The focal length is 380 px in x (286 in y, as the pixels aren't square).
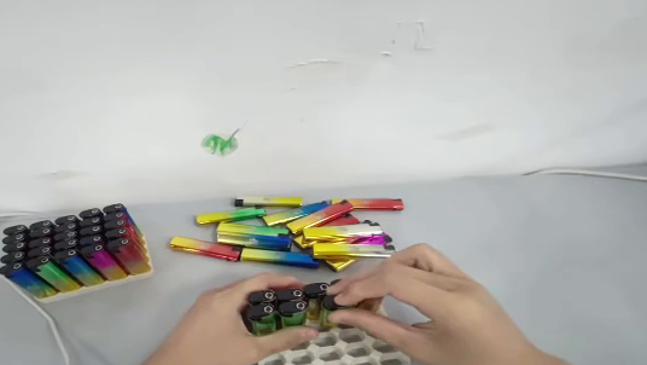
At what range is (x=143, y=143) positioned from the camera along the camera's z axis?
434 millimetres

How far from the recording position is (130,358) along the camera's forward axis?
0.293 m

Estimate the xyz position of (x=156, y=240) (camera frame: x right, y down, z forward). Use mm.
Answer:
(-187, 86, 396)

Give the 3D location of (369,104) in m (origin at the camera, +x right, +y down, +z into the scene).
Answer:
(0.046, -0.112, 0.456)

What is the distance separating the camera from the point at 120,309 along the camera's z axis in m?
0.325

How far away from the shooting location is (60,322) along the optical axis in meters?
0.309

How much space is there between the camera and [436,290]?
242 millimetres

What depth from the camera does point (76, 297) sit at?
12.79 inches

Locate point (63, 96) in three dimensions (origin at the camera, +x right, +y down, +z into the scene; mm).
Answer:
(-308, -136, 414)

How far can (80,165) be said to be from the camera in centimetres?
42.9

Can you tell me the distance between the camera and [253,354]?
0.829 feet

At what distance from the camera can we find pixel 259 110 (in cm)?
43.5
